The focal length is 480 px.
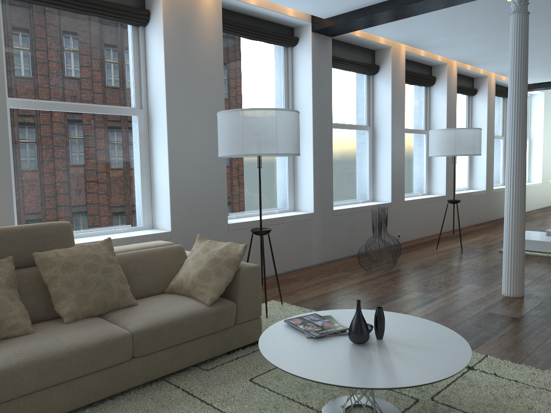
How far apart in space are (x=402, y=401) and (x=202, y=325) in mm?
1258

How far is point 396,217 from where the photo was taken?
7416 millimetres

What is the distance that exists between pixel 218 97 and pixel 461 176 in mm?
6637

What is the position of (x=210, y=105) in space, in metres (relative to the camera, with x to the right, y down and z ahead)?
(-0.65, -1.02, 4.78)

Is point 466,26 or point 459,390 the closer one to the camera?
point 459,390

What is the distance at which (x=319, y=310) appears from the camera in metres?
4.21

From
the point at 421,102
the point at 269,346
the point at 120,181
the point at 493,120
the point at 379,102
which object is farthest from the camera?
the point at 493,120

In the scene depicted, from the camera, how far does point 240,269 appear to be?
10.7 feet

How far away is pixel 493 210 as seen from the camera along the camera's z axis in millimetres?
10221

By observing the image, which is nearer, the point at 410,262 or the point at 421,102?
the point at 410,262

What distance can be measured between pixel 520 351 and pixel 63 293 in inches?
117

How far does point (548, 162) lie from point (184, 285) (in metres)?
12.6

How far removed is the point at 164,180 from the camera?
179 inches

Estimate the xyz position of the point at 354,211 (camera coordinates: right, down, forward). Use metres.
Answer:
(1.10, 0.07, 6.63)

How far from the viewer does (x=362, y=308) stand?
167 inches

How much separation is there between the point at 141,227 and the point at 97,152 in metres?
0.83

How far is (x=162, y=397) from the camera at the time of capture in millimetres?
2624

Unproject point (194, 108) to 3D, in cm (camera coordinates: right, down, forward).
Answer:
(-79, -95, 465)

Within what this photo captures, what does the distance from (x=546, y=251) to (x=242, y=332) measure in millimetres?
5020

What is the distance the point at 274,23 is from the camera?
5.75 m

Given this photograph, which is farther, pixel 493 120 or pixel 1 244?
pixel 493 120

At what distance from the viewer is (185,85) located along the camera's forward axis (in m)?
4.57

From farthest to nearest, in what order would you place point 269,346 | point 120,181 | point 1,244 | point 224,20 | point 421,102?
point 421,102, point 224,20, point 120,181, point 1,244, point 269,346
